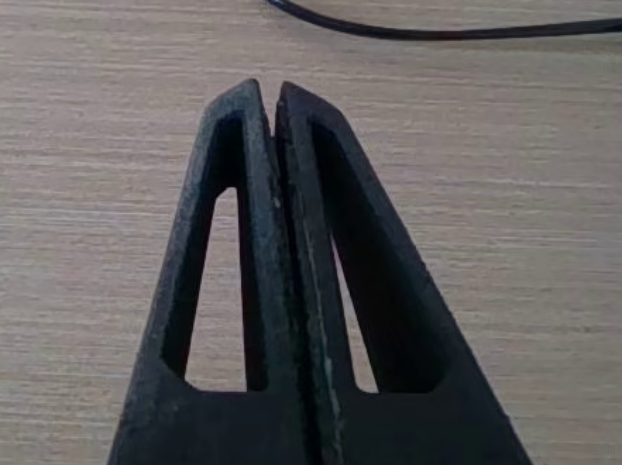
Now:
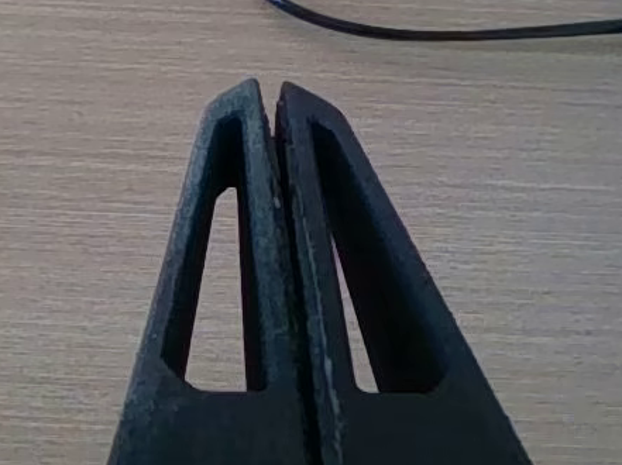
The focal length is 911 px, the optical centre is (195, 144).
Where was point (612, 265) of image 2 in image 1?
[611, 262]
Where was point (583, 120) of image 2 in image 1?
[581, 118]
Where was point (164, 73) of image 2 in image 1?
[164, 73]
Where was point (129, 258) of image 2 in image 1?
[129, 257]
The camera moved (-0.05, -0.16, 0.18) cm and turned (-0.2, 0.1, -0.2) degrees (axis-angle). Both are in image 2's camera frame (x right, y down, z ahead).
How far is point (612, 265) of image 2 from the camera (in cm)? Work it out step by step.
Same point in image 1: (611, 262)
Lens distortion: small
Corrected for the turn = (611, 262) rotated by (0.2, -0.1, 0.2) degrees = (608, 260)
Disparity in y = 260 - 265 = -5 px, too small to triangulate
Estimated depth ≈ 30.0 cm
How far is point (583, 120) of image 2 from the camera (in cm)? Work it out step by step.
Same point in image 1: (581, 118)
Lens distortion: small
Corrected for the turn = (581, 118) rotated by (0.2, -0.1, 0.2) degrees = (579, 116)
Disparity in x = 579 - 583 = -4 px, too small to triangulate
Estimated depth ≈ 33.0 cm
